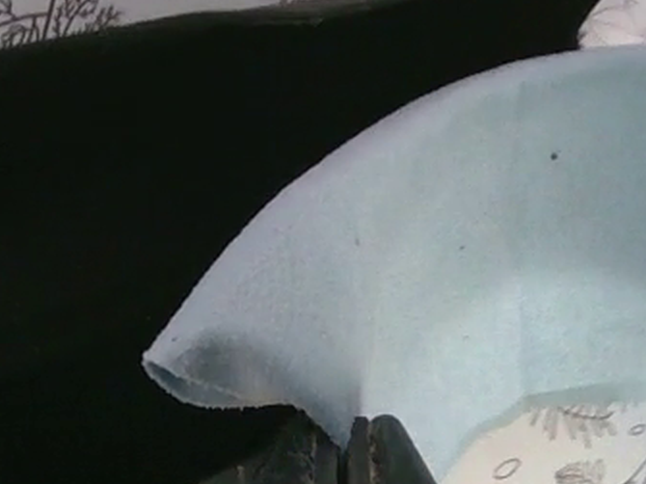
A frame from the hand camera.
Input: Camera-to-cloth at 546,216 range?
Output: 14.4 cm.
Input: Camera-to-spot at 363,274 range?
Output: 11.1 cm.
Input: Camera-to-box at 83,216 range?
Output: 15.1 cm.
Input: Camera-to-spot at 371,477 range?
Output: 7.8 cm.
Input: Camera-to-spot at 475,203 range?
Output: 13.6 cm.
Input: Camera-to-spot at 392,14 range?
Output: 17.9 cm.
